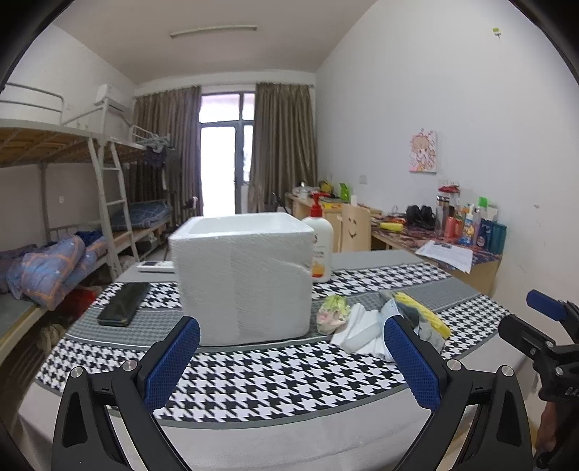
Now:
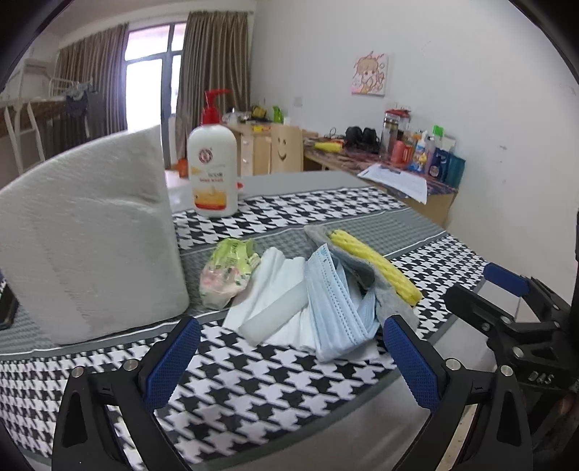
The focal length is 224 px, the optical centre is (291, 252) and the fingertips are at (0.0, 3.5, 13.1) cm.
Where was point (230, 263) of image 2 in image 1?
[336, 309]
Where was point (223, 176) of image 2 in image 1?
[324, 254]
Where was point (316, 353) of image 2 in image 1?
[384, 359]
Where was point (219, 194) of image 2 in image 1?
[320, 266]
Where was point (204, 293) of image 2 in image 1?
[320, 323]
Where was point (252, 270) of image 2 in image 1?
[347, 314]
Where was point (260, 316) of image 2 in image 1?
[352, 339]
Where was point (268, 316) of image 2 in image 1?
[357, 339]
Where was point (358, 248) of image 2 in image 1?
[411, 302]
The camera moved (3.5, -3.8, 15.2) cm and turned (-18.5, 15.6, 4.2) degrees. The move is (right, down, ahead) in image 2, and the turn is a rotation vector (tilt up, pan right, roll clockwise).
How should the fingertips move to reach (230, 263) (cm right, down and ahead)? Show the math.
In image 1: (336, 309)
Lens distortion: too large to triangulate
Estimated depth ≈ 21.2 cm
Right of the camera = (x - centre x) * depth / focal length = (230 - 291) * 21.2 / 224 = -5.8 cm
Down from the camera = (y - centre y) * depth / focal length = (263 - 252) * 21.2 / 224 = 1.0 cm
Offset = (right, down, depth) - fingertips = (-5.8, 1.0, 21.2) - (0.0, 3.5, 13.1) = (-5.8, -2.5, 8.1) cm
Would the fingertips close on that exact spot? no
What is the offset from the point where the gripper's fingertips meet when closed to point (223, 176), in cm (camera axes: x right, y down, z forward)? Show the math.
In image 1: (324, 254)
Lens distortion: too large to triangulate
Estimated depth ≈ 30.4 cm
Right of the camera ≈ -9.9 cm
Down from the camera ≈ -11.1 cm
Offset = (right, down, depth) - fingertips = (-9.9, -11.1, 30.4) - (0.0, 3.5, 13.1) = (-9.9, -14.6, 17.3) cm
Would the fingertips close on that exact spot? no
